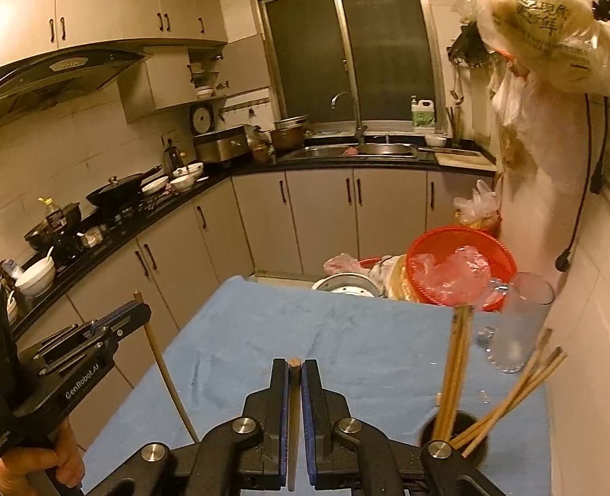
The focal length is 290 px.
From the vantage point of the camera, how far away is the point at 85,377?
12.5 centimetres

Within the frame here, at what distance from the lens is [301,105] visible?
190.8 cm

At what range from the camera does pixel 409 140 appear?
1.647m

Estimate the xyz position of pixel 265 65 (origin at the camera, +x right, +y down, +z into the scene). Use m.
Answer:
(-0.250, -1.281, 1.726)

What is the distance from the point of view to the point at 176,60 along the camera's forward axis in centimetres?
138.6

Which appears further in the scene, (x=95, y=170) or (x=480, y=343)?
(x=95, y=170)

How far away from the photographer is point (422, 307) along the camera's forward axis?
0.523 metres

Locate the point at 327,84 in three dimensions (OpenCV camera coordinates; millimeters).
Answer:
(164, -1130, 1768)

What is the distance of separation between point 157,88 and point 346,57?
1.171 m

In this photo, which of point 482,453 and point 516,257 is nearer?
point 482,453

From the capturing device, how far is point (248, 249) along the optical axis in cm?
189.3

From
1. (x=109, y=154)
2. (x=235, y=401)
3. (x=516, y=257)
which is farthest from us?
(x=109, y=154)

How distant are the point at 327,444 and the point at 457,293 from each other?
0.682 meters

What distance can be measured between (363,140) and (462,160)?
2.214 feet

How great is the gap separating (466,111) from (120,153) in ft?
6.710

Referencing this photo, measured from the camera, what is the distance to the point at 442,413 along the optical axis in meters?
0.237

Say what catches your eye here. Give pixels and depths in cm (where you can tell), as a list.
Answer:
- clear glass jug [519,324]
- red basket [457,267]: 67.6 cm
- lighter chopstick [292,419]
- cup [457,426]: 23.6 cm

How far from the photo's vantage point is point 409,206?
4.481ft
